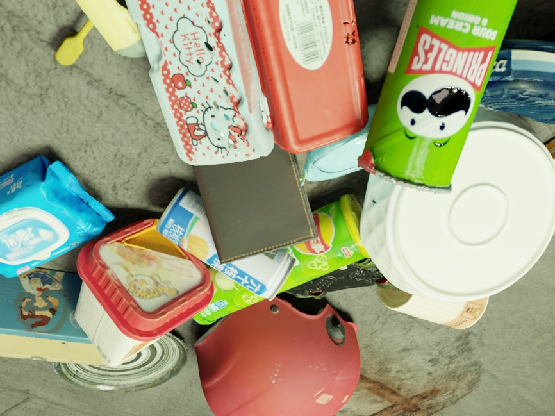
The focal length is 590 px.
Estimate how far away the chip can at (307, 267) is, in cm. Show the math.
Opposite edges: (193, 316), (362, 244)
Actual size across the view ≈ 20.2 cm
Size in pixels = √((362 − 193)² + (316 − 244)²) = 184 px
Depth = focal length × actual size ÷ size in pixels = 590 × 20.2 ÷ 184 = 64.8 cm
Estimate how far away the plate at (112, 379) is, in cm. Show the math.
Opposite edges: (64, 380), (187, 348)
Actual size across the view ≈ 17.1 cm
Size in pixels = √((187 − 64)² + (380 − 348)²) = 127 px
Depth = focal length × actual size ÷ size in pixels = 590 × 17.1 ÷ 127 = 79.4 cm
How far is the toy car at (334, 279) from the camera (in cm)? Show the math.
Opposite edges: (285, 292), (379, 270)
Actual size across the view ≈ 11.3 cm
Size in pixels = √((379 − 285)² + (292 − 270)²) = 97 px
Depth = focal length × actual size ÷ size in pixels = 590 × 11.3 ÷ 97 = 68.7 cm
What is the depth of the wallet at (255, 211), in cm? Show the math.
Opposite edges: (206, 216), (303, 189)
Actual size across the view ≈ 9.3 cm
Size in pixels = √((303 − 206)² + (216 − 189)²) = 101 px
Depth = focal length × actual size ÷ size in pixels = 590 × 9.3 ÷ 101 = 54.3 cm
